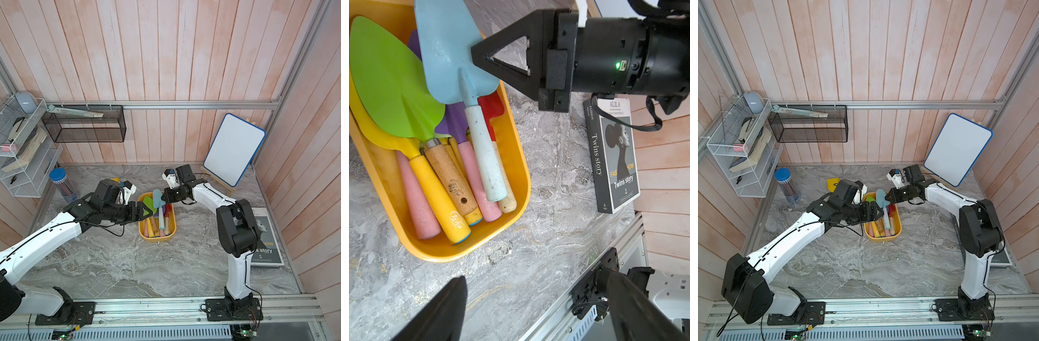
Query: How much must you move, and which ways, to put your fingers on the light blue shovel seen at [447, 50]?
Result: 3.1in to the left, 4.1in up and 5.3in forward to get there.
